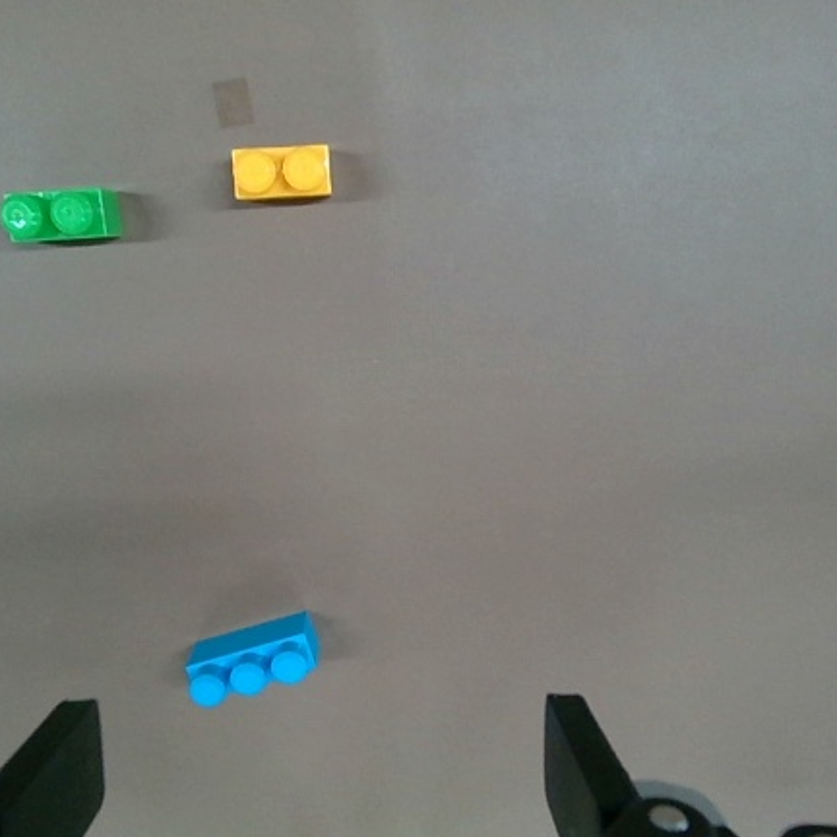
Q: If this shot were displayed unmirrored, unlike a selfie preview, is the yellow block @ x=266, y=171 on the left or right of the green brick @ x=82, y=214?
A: Right.
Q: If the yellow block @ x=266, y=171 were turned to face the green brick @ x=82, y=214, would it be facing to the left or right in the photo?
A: Left.
